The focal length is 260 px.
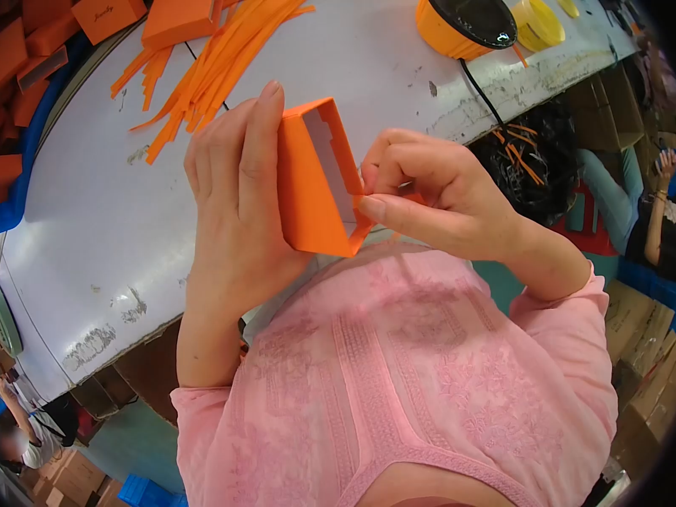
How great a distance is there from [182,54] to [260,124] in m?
0.244

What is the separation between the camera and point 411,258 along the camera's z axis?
29.1 centimetres

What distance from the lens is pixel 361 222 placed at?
0.185 m

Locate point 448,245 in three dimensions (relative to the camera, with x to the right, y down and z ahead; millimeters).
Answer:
(66, -4, 145)

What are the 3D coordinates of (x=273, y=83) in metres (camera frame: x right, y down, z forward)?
(-0.030, -0.083, 0.104)

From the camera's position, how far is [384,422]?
0.159m

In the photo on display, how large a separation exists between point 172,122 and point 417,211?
0.885 ft

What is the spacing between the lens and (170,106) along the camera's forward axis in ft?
0.695

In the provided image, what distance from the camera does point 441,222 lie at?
142mm

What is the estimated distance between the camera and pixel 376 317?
23.7 cm

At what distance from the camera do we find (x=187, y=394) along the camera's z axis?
0.230m

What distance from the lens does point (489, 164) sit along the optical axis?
544mm

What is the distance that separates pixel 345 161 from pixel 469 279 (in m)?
0.190

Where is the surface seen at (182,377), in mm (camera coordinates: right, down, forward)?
(-181, 150, 243)

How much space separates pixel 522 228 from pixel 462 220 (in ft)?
0.204

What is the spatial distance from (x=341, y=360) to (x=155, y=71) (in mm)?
381

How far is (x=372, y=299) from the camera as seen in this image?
0.869 ft
